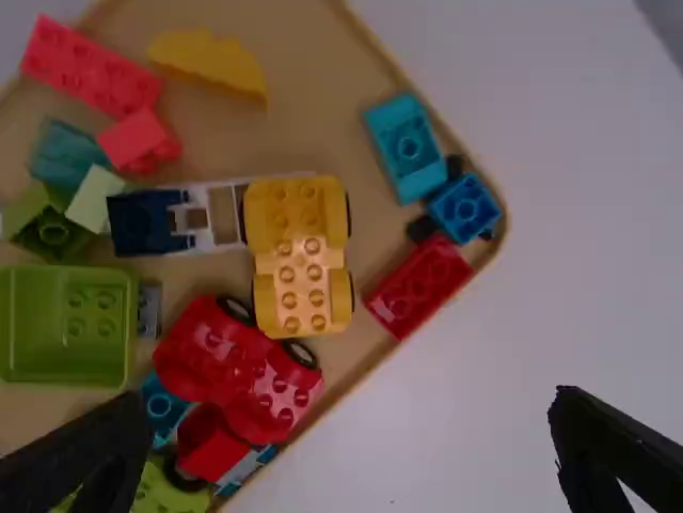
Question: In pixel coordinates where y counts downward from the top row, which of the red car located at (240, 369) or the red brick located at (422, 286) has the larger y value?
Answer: the red car

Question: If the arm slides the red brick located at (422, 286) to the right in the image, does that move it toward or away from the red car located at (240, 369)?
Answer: away from

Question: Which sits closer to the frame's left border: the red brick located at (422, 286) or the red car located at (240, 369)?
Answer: the red car

